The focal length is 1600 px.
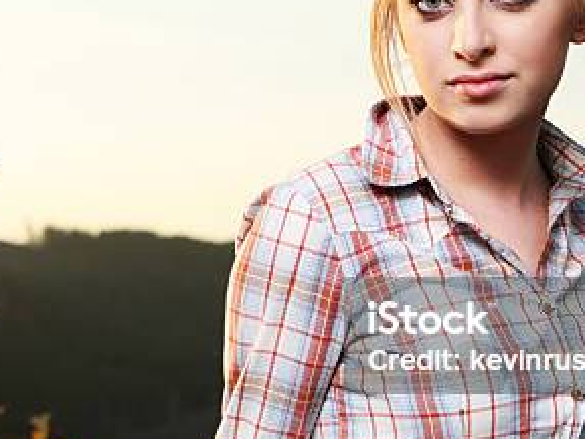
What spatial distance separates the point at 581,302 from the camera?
1.61 m

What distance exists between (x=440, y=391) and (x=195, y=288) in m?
2.76

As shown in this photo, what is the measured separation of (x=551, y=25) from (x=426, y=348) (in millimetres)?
327

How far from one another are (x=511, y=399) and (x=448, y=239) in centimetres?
17

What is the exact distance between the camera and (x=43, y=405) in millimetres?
4169

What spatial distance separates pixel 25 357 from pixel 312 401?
2.90 metres

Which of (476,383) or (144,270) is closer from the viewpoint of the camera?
(476,383)

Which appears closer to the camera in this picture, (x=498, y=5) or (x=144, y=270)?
(x=498, y=5)

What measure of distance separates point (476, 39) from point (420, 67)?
2.7 inches

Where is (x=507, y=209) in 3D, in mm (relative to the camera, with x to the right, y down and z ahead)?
(212, -10, 1594)

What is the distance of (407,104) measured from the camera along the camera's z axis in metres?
1.61

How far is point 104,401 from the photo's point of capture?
4.20m

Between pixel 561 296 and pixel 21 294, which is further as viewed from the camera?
pixel 21 294

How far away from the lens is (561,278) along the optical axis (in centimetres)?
160

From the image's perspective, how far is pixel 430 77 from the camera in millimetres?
1488

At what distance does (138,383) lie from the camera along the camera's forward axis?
166 inches

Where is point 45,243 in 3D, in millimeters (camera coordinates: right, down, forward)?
(-640, 63, 4133)

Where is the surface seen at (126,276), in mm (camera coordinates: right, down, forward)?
(-435, 149, 4192)

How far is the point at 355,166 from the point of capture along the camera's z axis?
151 centimetres

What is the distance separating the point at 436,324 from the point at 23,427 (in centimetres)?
289

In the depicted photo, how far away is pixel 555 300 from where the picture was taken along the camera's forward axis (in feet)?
5.15
